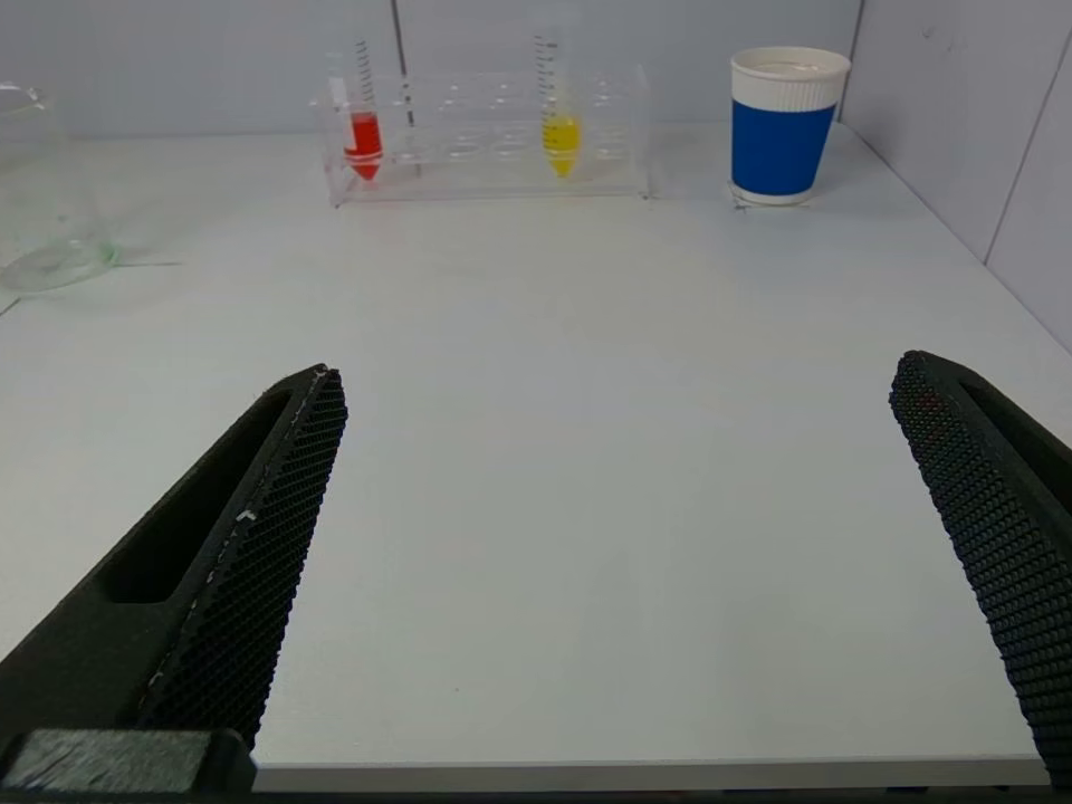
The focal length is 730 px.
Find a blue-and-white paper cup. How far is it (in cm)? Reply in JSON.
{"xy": [787, 79], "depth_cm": 44.7}
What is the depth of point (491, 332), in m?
0.39
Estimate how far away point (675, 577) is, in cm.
26.1
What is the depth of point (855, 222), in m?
0.49
